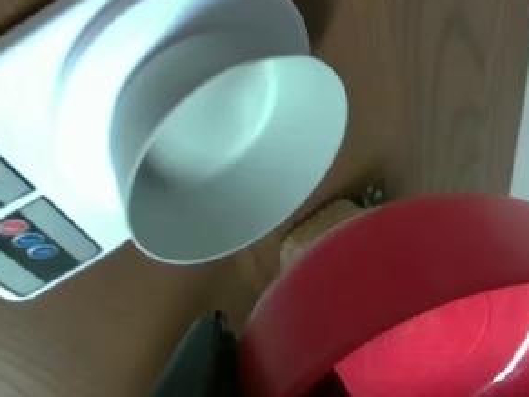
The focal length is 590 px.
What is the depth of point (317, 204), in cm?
51.1
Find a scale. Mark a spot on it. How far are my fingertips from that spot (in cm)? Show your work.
Where the fingertips would meet: at (249, 352), depth ≈ 9.5 cm
Scale: at (139, 122), depth ≈ 23.7 cm
Ahead = object depth - fingertip depth = 23.7 - 9.5 = 14.2 cm
Right of the fingertips ≈ -4.6 cm
Down from the fingertips ≈ -4.2 cm
Distance = sqrt(ahead^2 + right^2 + down^2) = sqrt(14.2^2 + (-4.6)^2 + (-4.2)^2) = 15.5 cm
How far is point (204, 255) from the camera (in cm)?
29.8
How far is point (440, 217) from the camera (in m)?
0.084
